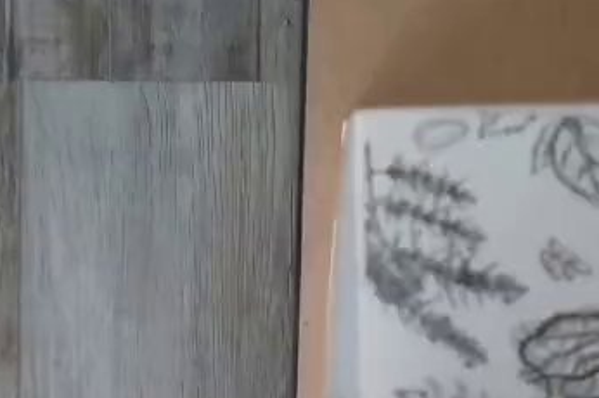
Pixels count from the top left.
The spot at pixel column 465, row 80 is 0.0 centimeters above the table.
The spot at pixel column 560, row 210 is 18.3 centimeters above the table.
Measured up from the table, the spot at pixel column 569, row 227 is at 18.4 centimeters.
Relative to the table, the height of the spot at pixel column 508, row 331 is 18.4 centimeters.
